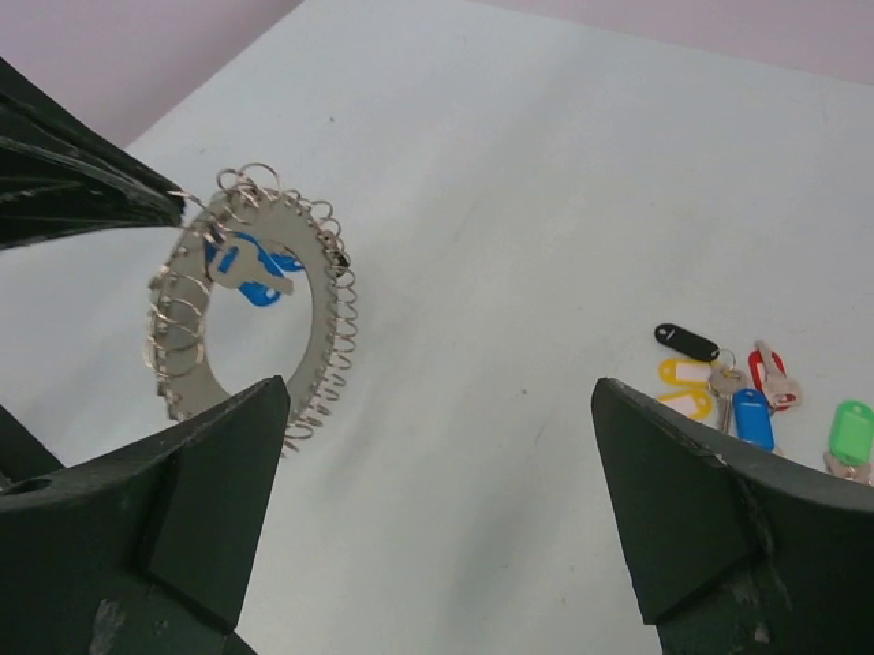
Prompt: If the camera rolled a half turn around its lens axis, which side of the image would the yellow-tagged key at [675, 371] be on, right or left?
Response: left

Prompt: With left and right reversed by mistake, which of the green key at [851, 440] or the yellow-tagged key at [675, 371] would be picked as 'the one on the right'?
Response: the yellow-tagged key

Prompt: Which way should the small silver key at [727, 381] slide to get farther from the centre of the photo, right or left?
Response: right

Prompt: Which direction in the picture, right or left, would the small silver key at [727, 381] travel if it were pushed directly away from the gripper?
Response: right

